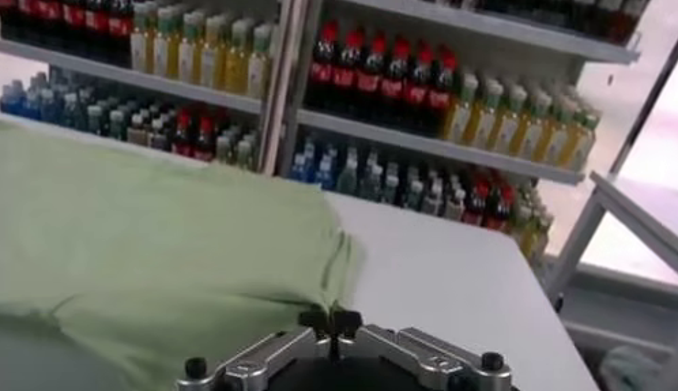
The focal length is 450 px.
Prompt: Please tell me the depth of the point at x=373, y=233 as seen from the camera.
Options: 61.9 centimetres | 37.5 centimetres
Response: 61.9 centimetres

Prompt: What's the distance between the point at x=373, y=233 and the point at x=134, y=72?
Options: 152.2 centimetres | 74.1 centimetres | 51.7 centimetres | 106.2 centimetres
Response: 106.2 centimetres

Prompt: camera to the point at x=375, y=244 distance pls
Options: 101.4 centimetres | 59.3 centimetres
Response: 59.3 centimetres

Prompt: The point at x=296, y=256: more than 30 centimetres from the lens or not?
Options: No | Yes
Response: Yes

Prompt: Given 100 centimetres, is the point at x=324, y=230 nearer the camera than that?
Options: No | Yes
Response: Yes

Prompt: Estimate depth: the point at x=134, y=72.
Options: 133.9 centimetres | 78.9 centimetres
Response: 133.9 centimetres

